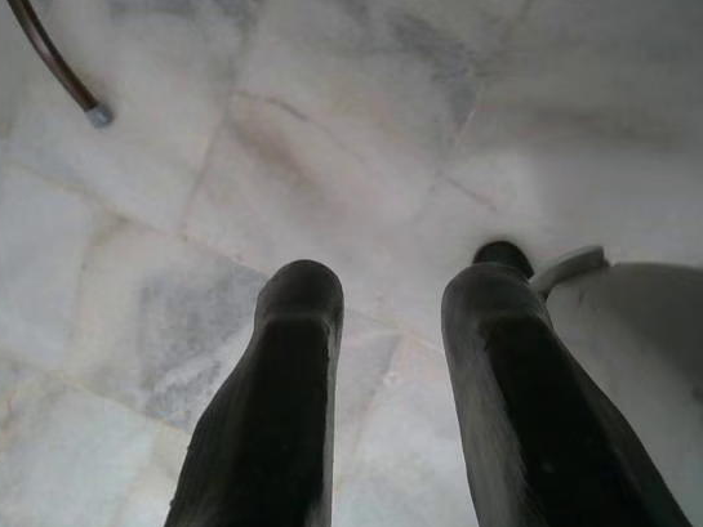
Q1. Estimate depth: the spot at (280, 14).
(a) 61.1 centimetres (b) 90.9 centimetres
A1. a

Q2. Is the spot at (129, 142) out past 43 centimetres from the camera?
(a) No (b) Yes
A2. b

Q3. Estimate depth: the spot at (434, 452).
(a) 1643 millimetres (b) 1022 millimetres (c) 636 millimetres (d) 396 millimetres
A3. c

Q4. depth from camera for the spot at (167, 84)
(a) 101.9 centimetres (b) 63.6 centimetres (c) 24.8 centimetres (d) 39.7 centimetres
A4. b

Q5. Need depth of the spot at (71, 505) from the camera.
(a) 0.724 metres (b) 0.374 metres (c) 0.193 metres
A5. a

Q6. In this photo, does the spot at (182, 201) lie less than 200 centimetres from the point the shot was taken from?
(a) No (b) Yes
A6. b

